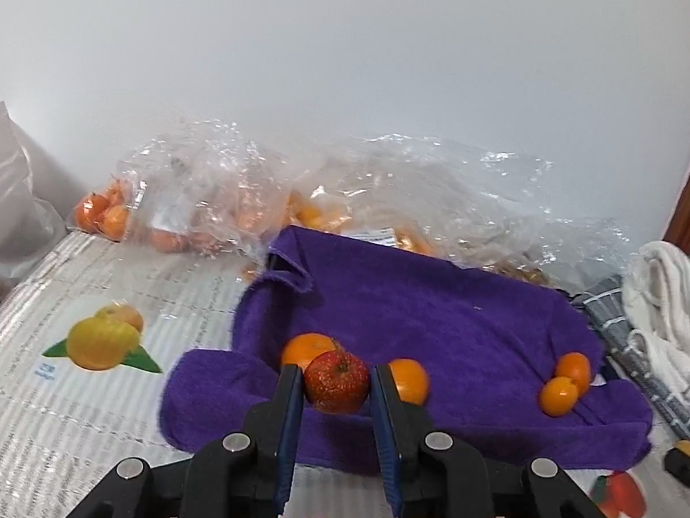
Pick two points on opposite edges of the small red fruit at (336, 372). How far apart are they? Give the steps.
Actual size ≈ 2.3 cm
Edges: (336, 347), (336, 413)
Apparent size = 413 - 347 = 66 px
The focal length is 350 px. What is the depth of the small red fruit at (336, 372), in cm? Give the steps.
Depth = focal length · actual size / apparent size = 350 · 2.3 / 66 = 12.2 cm
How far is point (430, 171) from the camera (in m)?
0.387
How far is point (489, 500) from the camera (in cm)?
5.6
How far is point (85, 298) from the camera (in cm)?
22.4
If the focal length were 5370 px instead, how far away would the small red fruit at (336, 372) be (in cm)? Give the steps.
Depth = focal length · actual size / apparent size = 5370 · 2.3 / 66 = 187.1 cm
